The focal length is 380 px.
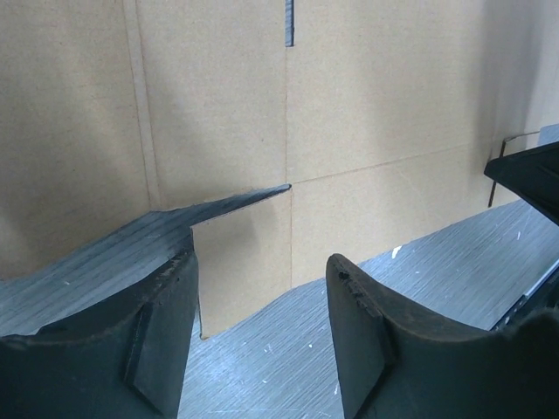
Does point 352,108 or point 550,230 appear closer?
point 352,108

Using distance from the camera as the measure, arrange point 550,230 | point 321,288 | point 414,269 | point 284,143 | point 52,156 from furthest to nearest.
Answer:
point 550,230 → point 414,269 → point 321,288 → point 284,143 → point 52,156

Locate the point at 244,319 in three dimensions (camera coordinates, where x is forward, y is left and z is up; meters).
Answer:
(0.191, 0.018, -0.056)

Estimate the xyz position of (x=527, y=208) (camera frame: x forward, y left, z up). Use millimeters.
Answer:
(354, -229, 1)

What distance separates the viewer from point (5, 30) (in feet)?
0.325

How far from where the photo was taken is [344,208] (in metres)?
0.209

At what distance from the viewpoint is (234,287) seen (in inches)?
7.03

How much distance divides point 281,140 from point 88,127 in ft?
0.265

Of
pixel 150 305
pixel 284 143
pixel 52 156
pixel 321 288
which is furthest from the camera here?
pixel 321 288

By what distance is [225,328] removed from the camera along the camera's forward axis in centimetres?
18.4

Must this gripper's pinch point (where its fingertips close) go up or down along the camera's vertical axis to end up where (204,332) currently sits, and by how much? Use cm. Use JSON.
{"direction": "down", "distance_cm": 3.9}

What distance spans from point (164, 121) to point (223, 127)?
24 mm

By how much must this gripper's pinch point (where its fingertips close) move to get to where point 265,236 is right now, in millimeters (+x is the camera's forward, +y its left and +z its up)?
(32, -1, 6)

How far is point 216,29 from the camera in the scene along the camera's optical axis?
0.138 m

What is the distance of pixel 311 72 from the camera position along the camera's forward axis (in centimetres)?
16.8

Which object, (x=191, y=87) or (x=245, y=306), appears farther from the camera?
(x=245, y=306)

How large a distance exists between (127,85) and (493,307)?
39.7cm

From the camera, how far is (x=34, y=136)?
11.0 cm

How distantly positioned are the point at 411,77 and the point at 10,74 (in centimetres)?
18.4

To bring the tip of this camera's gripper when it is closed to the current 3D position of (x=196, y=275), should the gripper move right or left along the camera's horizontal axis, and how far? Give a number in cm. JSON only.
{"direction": "left", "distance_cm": 2.4}

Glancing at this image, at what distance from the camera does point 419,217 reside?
10.00 inches

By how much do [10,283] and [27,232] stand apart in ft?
0.080

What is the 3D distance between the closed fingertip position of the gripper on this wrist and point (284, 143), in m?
0.054

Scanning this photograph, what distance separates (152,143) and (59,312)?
0.072 m

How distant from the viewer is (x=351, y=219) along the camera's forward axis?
0.704 ft

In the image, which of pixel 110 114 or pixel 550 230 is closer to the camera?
pixel 110 114

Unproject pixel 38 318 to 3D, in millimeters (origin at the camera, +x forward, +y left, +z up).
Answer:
(133, 88, -40)
